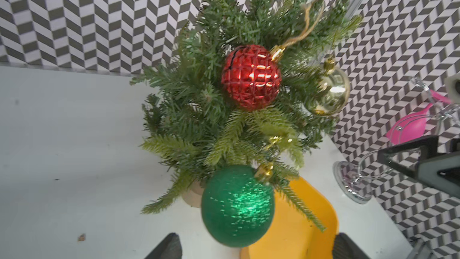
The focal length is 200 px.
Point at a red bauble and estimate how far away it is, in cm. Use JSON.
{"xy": [251, 73], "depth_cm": 18.0}
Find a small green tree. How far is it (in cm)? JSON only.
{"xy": [205, 135], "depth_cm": 22.8}
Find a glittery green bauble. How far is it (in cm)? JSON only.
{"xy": [237, 199], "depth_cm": 15.1}
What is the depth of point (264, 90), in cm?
18.5
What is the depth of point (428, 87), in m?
0.597
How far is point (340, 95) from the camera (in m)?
0.220
